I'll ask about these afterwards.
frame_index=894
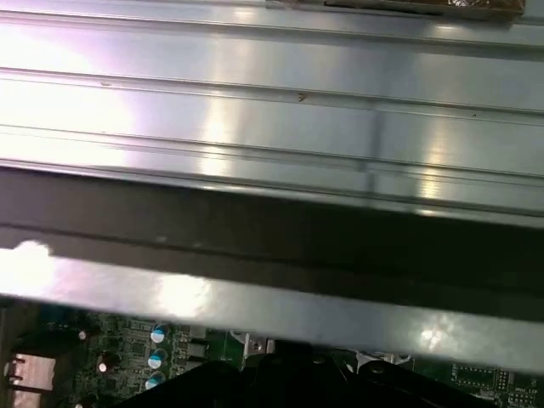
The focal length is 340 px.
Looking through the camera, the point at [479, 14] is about 0.197 m away.
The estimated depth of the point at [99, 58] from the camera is 0.216 m.
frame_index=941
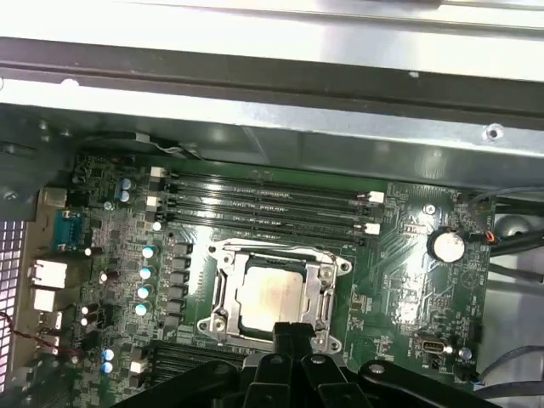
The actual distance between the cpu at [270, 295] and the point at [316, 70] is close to 0.174 m.
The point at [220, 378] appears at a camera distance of 0.105 m.
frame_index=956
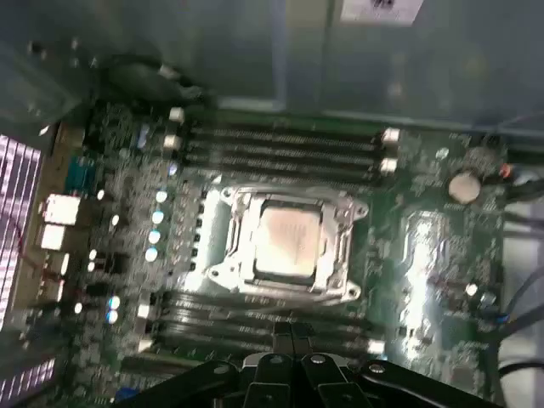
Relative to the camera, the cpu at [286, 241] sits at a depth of 0.237 m.
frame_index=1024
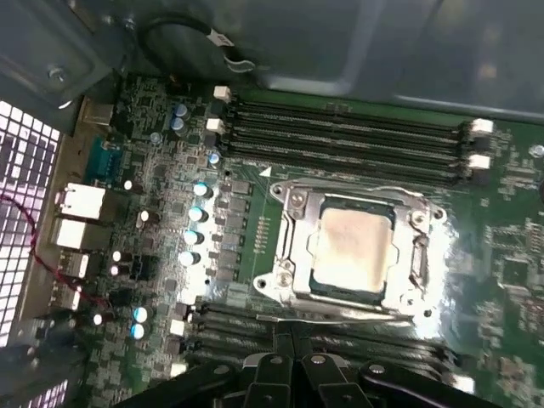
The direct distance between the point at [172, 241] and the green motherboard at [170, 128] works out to 0.073 m.
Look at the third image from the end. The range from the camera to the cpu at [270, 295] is 0.234 m.
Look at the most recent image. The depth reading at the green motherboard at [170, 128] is 0.217 m.
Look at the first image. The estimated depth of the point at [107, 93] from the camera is 0.216 m.
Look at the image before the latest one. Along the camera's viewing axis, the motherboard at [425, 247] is 0.235 m out.
